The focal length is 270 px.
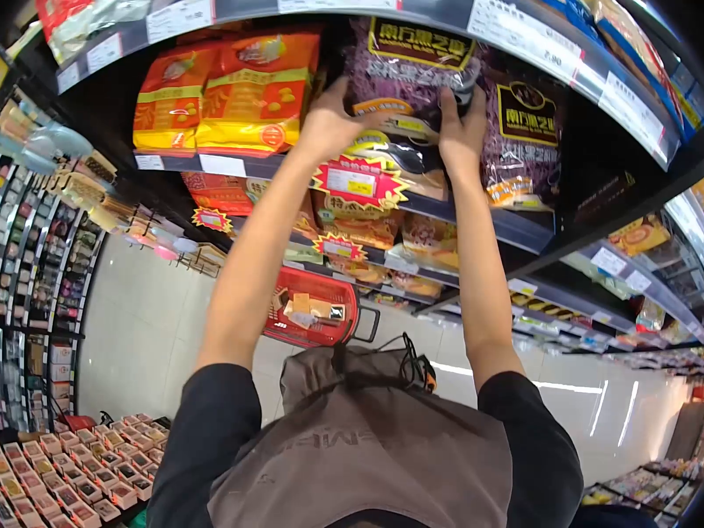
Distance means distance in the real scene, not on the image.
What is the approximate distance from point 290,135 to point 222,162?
14.9cm

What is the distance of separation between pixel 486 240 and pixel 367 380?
30.9cm

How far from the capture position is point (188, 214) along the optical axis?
2.398 ft

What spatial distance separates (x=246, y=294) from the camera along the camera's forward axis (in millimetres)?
288

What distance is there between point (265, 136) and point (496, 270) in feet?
1.275

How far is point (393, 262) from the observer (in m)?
0.726

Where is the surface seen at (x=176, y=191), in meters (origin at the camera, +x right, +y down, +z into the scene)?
(-0.483, -0.211, 0.625)

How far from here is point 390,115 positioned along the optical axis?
0.332 metres

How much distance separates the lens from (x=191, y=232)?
32.87 inches

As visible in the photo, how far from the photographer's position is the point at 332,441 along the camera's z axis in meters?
0.234

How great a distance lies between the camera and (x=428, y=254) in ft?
2.155

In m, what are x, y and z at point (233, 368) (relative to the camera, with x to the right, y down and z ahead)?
(-0.129, 0.113, 0.260)

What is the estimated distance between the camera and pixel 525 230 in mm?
375

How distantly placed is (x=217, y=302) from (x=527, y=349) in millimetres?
1728

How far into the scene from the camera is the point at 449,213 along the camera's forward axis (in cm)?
41.0

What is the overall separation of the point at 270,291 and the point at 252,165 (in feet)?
0.789

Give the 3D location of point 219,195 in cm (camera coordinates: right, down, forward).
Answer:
(-37.9, -20.3, 70.0)

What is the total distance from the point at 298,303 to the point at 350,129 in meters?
1.226
